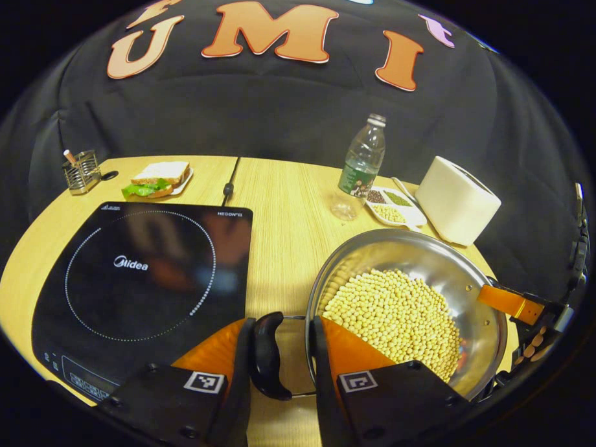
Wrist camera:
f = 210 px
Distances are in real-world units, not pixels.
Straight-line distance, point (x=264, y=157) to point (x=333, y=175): 24 cm.
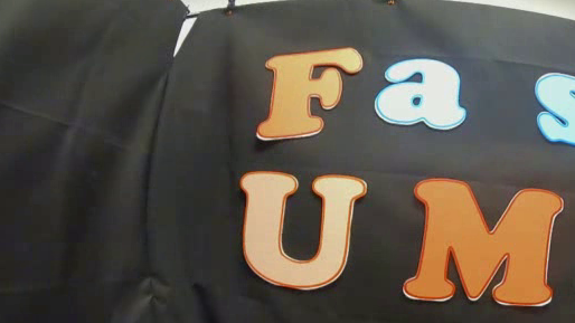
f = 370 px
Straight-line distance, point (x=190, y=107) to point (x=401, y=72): 58 cm.
